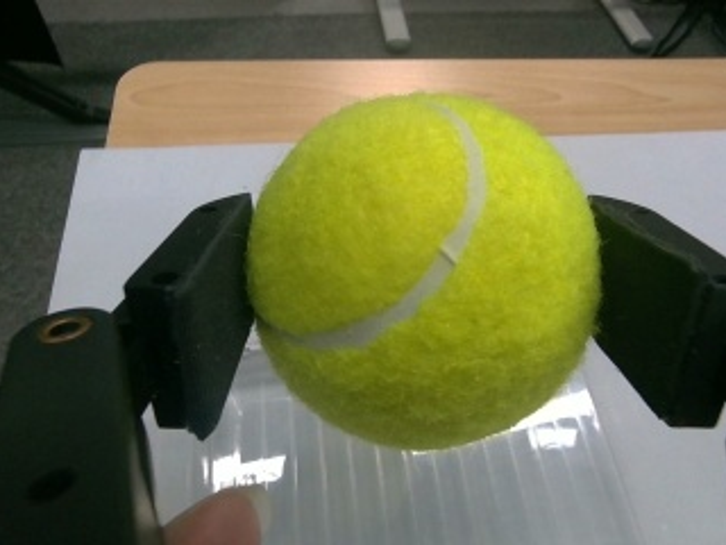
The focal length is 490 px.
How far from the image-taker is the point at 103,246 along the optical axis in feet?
0.727

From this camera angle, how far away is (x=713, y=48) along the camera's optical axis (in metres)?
1.560

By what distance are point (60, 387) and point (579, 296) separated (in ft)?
0.265

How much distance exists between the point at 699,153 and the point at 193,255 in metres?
0.313

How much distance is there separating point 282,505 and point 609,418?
0.425ft

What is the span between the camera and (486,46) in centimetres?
146.4

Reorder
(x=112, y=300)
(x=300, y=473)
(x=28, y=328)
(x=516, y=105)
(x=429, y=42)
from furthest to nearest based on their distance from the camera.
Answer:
(x=429, y=42), (x=516, y=105), (x=112, y=300), (x=300, y=473), (x=28, y=328)

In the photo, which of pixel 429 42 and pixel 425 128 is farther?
pixel 429 42

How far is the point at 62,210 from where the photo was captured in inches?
38.71

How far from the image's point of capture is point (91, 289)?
21.1 cm

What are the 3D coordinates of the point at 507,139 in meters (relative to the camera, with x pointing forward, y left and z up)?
(0.086, -0.026, 0.023)

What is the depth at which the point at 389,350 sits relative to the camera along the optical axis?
0.080 metres

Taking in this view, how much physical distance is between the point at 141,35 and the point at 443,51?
834mm

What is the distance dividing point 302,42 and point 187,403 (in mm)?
1476

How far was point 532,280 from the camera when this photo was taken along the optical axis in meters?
0.079

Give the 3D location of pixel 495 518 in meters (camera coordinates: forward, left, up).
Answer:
(0.170, -0.047, -0.087)

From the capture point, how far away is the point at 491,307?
78 millimetres

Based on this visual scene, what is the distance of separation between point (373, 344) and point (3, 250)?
107.6 centimetres

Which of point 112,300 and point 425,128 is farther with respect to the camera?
point 112,300

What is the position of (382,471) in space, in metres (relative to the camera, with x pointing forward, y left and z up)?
(0.176, -0.007, -0.071)

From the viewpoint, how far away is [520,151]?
0.280ft

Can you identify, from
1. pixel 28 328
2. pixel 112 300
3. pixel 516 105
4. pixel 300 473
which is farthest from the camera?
pixel 516 105

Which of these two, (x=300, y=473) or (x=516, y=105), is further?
(x=516, y=105)
